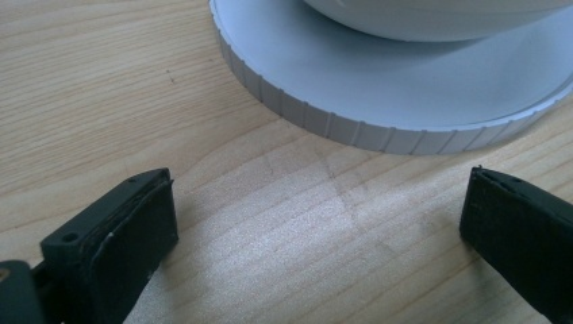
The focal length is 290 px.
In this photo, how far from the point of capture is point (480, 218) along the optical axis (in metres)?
0.08

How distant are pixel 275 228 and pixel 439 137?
0.07 metres

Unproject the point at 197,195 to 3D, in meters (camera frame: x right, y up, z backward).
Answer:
(-0.034, -0.013, -0.112)

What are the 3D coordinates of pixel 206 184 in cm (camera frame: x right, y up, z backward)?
(-3.1, -0.9, -11.4)

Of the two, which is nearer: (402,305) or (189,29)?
(402,305)

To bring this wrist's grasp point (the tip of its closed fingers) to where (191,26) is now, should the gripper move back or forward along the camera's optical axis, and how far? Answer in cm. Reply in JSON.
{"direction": "forward", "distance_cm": 4.4}

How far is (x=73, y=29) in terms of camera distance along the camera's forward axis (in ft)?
0.51

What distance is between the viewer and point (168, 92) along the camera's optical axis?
0.447 ft

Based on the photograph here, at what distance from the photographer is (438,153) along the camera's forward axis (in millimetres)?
118

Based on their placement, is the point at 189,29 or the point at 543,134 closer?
the point at 543,134

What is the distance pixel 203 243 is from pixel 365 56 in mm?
100

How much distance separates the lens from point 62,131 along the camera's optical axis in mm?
126

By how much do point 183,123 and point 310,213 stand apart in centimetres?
6.8

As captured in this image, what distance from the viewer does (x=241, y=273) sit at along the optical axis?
98mm

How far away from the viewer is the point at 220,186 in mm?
114

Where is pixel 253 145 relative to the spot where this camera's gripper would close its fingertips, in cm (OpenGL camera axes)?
(-2.3, 1.5, -0.9)

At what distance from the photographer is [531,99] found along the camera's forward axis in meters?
0.12

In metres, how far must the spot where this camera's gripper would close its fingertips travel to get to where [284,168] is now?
0.01

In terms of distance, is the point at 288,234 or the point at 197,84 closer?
the point at 288,234

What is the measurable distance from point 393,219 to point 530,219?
47 mm

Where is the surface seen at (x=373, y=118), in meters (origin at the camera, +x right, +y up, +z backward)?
(0.033, 0.017, -0.112)

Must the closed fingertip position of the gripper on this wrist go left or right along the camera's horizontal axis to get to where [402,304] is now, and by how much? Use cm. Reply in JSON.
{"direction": "right", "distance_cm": 2.8}

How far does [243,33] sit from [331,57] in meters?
0.04

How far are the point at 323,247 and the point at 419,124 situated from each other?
0.06m

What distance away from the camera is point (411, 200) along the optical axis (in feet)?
0.36
